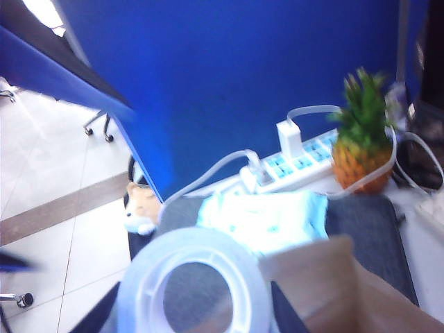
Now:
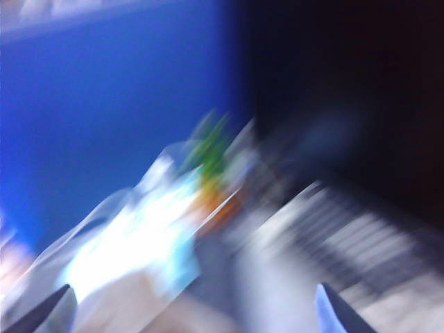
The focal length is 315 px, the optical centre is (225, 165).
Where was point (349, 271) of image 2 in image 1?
out of view
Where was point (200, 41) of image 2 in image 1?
out of view
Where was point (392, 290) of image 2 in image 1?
out of view
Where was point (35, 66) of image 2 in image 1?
out of view
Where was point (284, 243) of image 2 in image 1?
out of view
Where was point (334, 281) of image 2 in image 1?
out of view
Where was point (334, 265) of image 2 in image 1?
out of view
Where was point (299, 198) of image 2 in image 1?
out of view
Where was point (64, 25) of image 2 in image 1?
out of view
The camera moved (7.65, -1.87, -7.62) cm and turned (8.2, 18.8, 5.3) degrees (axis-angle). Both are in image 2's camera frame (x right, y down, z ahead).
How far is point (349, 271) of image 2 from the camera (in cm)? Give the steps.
In image 1: out of view, so can't triangulate
Depth by eye ≈ 52.5 cm
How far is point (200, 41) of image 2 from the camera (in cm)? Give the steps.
In image 1: out of view, so can't triangulate
Depth by eye ≈ 68.5 cm
